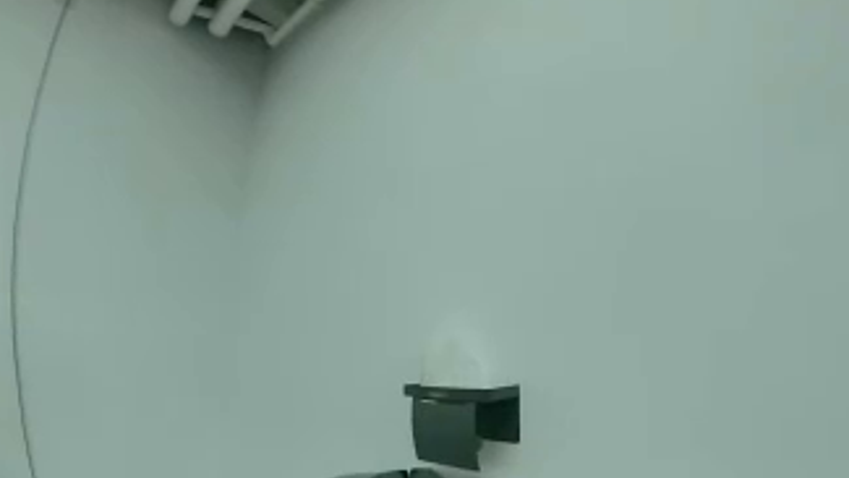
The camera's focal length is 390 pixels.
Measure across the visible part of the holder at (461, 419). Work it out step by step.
Physical size ≈ 20.3 cm
Opposite edges: (411, 427), (518, 427)
Apparent size = 518 - 411 = 107 px
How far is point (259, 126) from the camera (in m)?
1.72
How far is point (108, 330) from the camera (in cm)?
121.2
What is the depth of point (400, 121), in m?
1.06
